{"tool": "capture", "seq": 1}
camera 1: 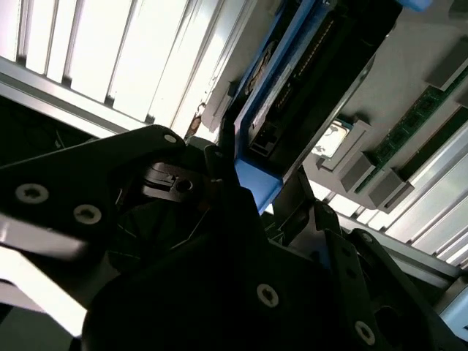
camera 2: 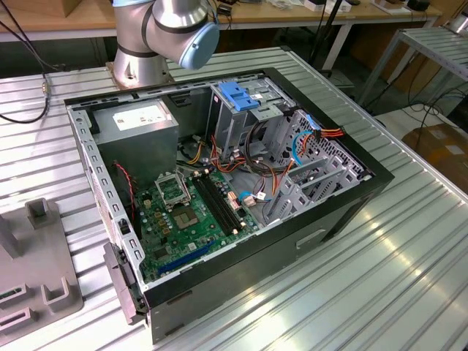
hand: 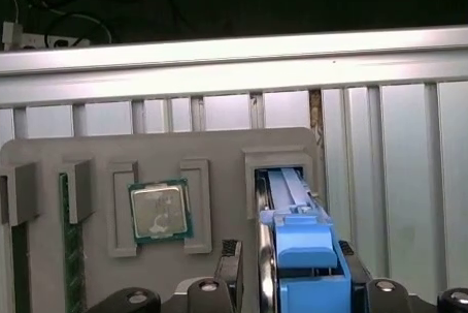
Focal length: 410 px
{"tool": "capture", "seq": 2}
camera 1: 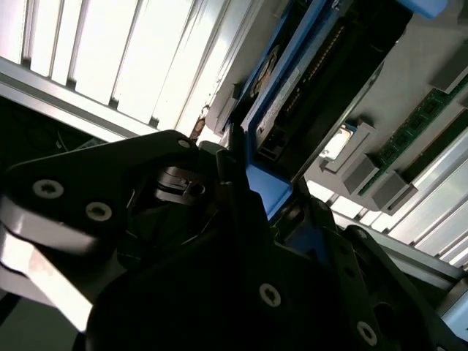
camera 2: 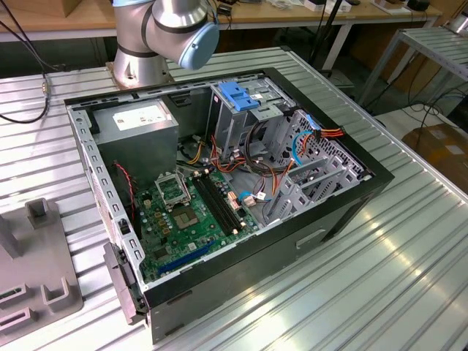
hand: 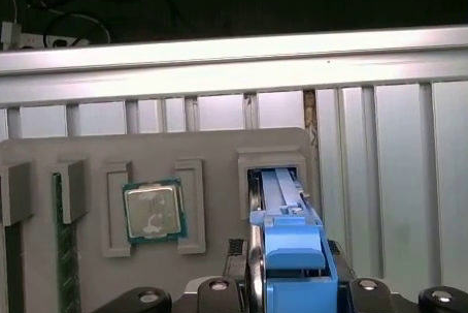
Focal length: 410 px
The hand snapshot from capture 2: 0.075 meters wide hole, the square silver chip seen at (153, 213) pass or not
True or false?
True.
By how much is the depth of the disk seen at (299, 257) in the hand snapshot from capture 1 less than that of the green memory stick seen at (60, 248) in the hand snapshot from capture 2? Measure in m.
0.125 meters.
